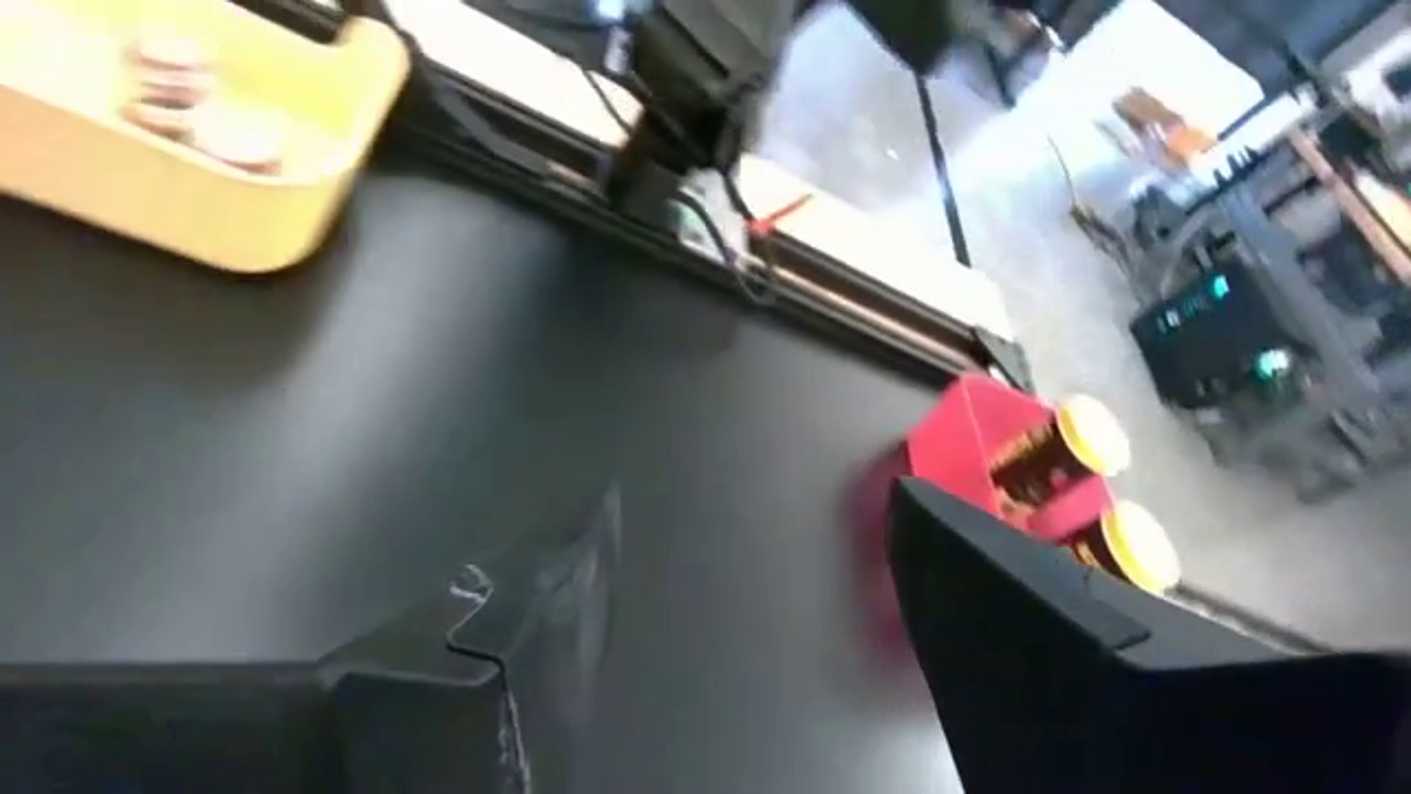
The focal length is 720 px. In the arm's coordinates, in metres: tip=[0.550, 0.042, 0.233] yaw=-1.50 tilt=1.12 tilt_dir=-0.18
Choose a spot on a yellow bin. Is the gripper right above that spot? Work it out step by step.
Yellow bin: pixel (91, 166)
Spot straight below the gripper: below the picture
Error right in the picture ~ -0.197 m
Error up in the picture ~ 0.193 m
Picture right, in the arm's axes = (cos(yaw), sin(yaw)) = (cos(-1.50), sin(-1.50)) = (0.071, -0.997)
Picture up, in the arm's axes = (-sin(yaw), cos(yaw)) = (0.997, 0.071)
Move = error right * picture right + error up * picture up = -0.197 * (0.071, -0.997) + 0.193 * (0.997, 0.071) = (0.178, 0.210) m
New position = tip + move = (0.550, 0.042) + (0.178, 0.210) = (0.728, 0.252) m
Length of the move = sqrt(0.178**2 + 0.210**2) = 0.275 m
Lined up (within 0.02 m)? 0.275 >= 0.02, so no
